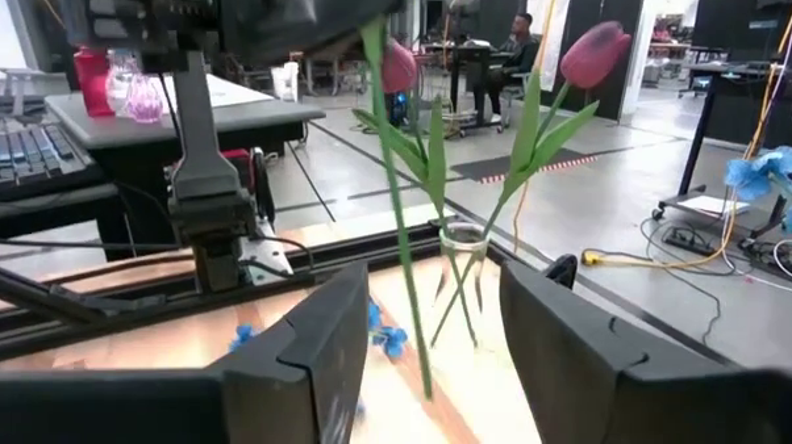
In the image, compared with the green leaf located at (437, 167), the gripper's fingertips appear lower.
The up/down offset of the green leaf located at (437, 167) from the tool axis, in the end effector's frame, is 0.034 m down.
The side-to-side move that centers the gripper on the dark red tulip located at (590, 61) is 0.123 m right.
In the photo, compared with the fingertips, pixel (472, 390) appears lower.
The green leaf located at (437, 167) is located 0.240 m from the end effector's fingertips.
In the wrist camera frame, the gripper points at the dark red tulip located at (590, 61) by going up.
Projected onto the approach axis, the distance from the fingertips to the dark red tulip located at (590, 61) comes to 0.213 m.
